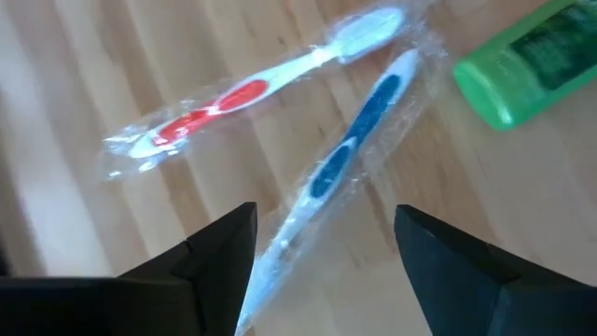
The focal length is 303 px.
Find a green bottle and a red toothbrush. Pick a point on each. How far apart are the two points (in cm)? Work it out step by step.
Green bottle: at (527, 56), depth: about 11.9 cm
Red toothbrush: at (234, 97), depth: about 15.5 cm
Gap across the image: about 12.5 cm
Depth gap = 15.5 - 11.9 = 3.6 cm
Distance = sqrt(gap across the image^2 + depth gap^2) = sqrt(12.5^2 + 3.6^2) = 13.0 cm
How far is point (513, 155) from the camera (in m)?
0.14
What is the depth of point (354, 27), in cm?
14.5
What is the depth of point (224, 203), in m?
0.16
